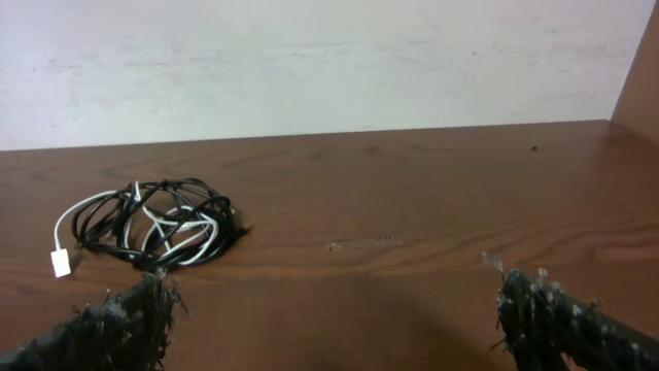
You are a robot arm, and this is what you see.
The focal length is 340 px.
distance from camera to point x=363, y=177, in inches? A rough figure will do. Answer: 19
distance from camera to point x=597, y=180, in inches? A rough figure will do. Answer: 18
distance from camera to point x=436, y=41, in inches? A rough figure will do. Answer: 22
